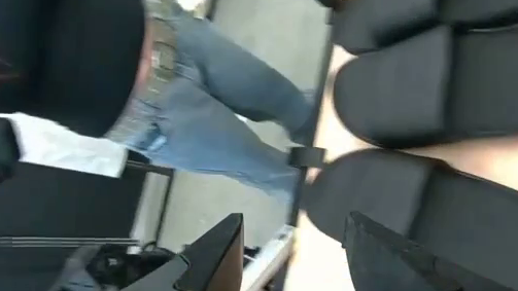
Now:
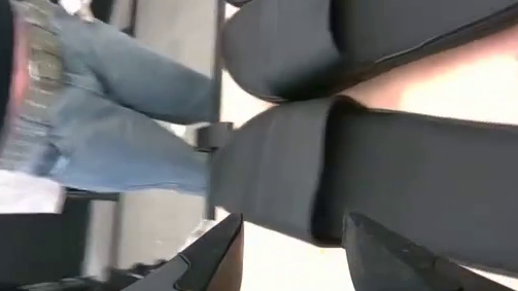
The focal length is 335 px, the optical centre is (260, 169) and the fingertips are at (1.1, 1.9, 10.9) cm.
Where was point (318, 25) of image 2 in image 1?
[428, 96]
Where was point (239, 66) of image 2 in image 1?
[346, 106]
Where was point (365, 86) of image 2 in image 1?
[455, 149]
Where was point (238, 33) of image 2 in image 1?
[350, 78]
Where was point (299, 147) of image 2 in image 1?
[394, 193]
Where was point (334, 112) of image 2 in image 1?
[432, 173]
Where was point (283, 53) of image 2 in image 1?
[393, 111]
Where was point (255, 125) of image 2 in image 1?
[353, 162]
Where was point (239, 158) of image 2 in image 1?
[334, 187]
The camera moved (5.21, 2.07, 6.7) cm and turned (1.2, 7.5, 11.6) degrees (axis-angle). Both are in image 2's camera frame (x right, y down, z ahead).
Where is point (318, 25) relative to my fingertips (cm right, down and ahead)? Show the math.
Same point in image 1: (428, 96)
Lens distortion: small
With the camera's turn undone = (428, 96) rotated by (-1.2, -7.5, -11.6) degrees = (360, 81)
Disparity in y = 81 - 25 = 56 px
Pixels from centre = 81 - 169 = -88 px
Depth = (focal length * move down - pixels from centre * move ahead) / disparity = (335 * 2.07 - (-88) * 6.7) / 56 = (693.45 - (-589.6)) / 56 = 1283.05 / 56 = 22.9 cm
Right of the camera ~ 4.0 cm
Down from the camera ~ -10.0 cm
Offset = (right, down, depth) - fingertips = (4.0, -10.0, 22.9) - (1.1, 1.9, 10.9) = (2.9, -11.9, 12.0) cm
Between the fingers? no
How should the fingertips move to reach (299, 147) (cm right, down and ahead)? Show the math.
Same point in image 1: (394, 193)
Lens distortion: small
With the camera's turn undone = (394, 193) rotated by (-1.2, -7.5, -11.6) degrees = (348, 177)
Disparity in x = 348 - 299 = 49 px
Pixels from centre = 348 - 260 = 88 px
Depth = (focal length * move right - pixels from centre * move ahead) / disparity = (335 * 5.21 - 88 * 6.7) / 49 = (1745.35 - 589.6) / 49 = 1155.75 / 49 = 23.6 cm
Right of the camera = (x - centre x) * depth / focal length = (299 - 260) * 23.6 / 335 = 2.7 cm
Down from the camera = (y - centre y) * depth / focal length = (147 - 169) * 23.6 / 335 = -1.5 cm
Offset = (right, down, depth) - fingertips = (2.7, -1.5, 23.6) - (1.1, 1.9, 10.9) = (1.6, -3.4, 12.7) cm
Between the fingers? no
